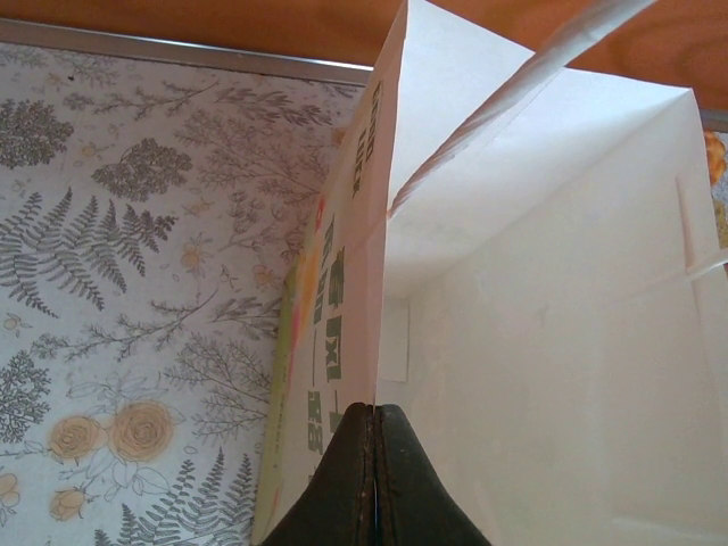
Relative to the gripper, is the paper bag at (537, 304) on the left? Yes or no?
no
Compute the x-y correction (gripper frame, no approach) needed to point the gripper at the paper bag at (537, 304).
Shift 86mm right and 45mm down.
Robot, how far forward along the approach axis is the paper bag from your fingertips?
The paper bag: 128mm.
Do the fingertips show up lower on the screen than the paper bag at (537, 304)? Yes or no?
Yes.
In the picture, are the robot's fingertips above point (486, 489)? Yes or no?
Yes.
